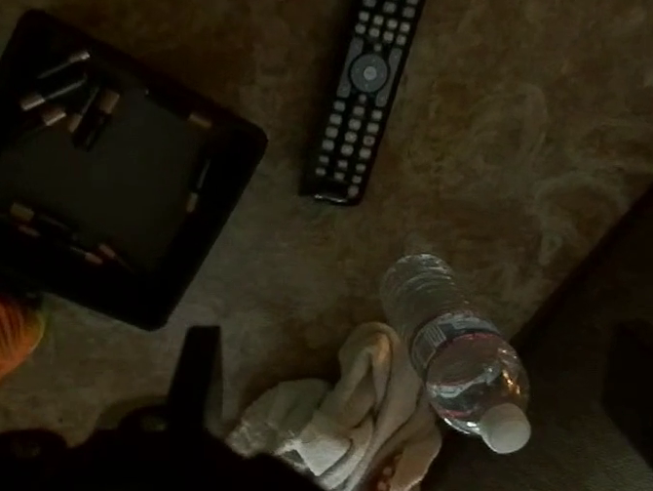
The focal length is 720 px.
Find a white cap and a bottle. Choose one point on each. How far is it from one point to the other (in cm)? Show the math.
White cap: at (506, 424), depth: about 41.3 cm
Bottle: at (467, 363), depth: about 44.7 cm
Difference across the image: about 3.3 cm
Depth difference = 44.7 - 41.3 = 3.4 cm
Total distance = sqrt(difference across the image^2 + depth difference^2) = sqrt(3.3^2 + 3.4^2) = 4.7 cm
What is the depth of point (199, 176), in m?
0.513
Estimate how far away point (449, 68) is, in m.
0.521
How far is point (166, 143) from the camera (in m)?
0.509
